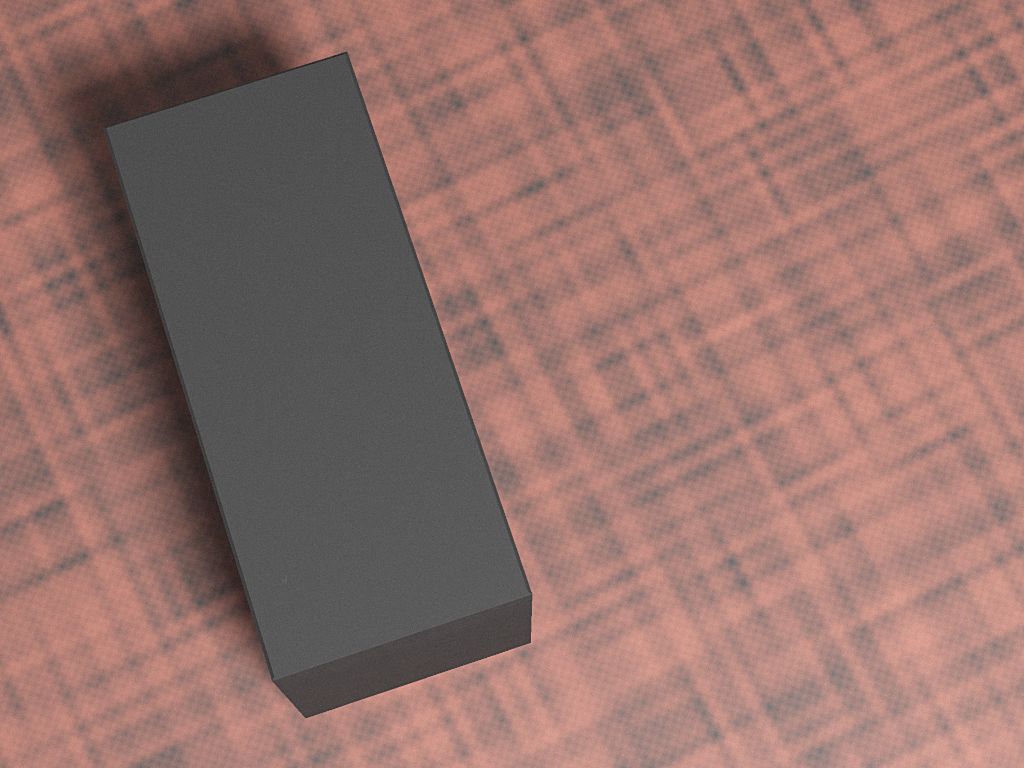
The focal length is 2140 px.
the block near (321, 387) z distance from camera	0.334 m.
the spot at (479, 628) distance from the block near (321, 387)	0.046 m.
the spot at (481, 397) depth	0.389 m.
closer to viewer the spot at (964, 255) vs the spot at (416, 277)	The spot at (416, 277).
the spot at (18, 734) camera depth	0.373 m.
